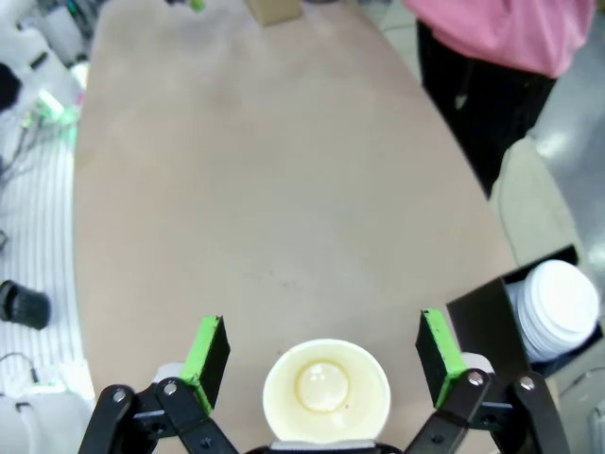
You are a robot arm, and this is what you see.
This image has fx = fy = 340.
Between the cup at [327, 390] and point [44, 183], the one that lies farther from the camera is point [44, 183].
The camera is separated from point [419, 413] by 35.7 centimetres.
In camera coordinates, the counter at [235, 188] has a depth of 46.7 centimetres.
Out of point [477, 209] and point [182, 90], closest to the camera is point [477, 209].
distance from point [594, 276] to point [477, 209] is roughly 147.3 centimetres
Out of point [358, 122] and point [130, 26], the one further from the camera is point [130, 26].
Measured point to point, the counter at [235, 188] and the cup at [327, 390] are 28.8 centimetres apart.
The camera's distance to point [594, 276] comes out to 126.1 centimetres.
